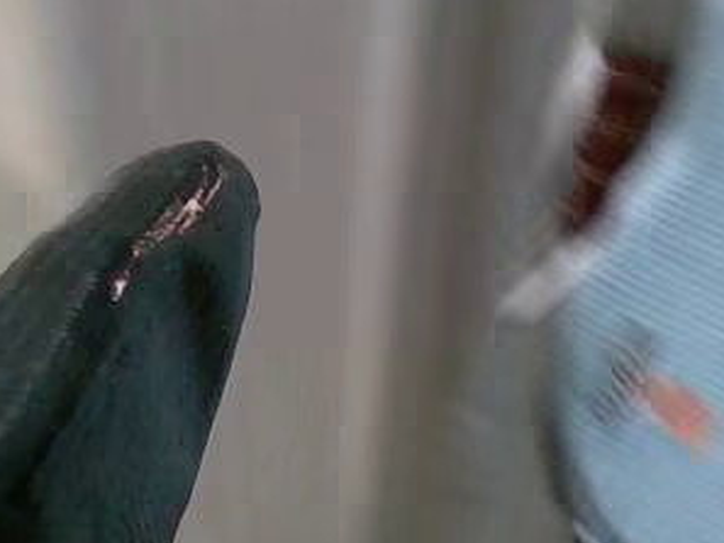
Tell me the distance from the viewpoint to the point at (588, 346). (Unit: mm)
519 mm

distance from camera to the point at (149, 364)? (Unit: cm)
7.6 cm

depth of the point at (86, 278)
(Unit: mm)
74 mm

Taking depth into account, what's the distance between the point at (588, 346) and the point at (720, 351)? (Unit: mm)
68 mm

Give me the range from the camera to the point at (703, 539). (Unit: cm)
48.3 cm

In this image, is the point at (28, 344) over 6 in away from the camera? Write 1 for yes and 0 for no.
0

